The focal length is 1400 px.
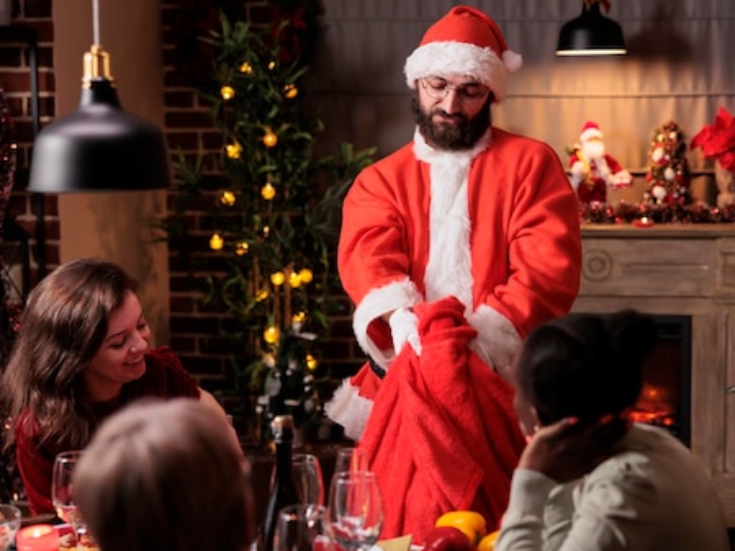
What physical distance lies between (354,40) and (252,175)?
79 centimetres

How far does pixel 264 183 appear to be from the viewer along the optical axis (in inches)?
204

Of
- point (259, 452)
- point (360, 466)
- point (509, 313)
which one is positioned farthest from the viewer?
point (259, 452)

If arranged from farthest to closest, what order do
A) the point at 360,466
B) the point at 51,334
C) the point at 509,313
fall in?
the point at 509,313 → the point at 51,334 → the point at 360,466

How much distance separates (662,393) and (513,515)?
3.58m

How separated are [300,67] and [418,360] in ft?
8.25

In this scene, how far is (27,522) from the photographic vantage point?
2399 millimetres

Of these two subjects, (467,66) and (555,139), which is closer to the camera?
(467,66)

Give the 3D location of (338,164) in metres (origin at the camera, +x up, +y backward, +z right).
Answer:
(0.42, -5.25, -0.11)

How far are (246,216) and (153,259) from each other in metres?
0.52

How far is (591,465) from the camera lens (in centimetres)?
189

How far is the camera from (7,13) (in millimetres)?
4174

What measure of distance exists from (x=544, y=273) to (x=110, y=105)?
5.53 ft

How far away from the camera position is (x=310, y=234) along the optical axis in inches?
205

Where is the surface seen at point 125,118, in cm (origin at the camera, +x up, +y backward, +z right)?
(23, -203, -35)

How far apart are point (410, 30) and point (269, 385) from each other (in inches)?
60.2

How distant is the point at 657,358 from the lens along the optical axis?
5.29 meters

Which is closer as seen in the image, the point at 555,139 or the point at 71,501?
the point at 71,501

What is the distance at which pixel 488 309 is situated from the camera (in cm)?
342

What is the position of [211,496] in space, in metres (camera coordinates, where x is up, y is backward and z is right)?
(-0.20, -1.29, -0.14)

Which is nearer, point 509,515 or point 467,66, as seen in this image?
point 509,515

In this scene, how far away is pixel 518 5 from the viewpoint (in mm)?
5469

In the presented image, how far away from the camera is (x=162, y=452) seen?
1281mm
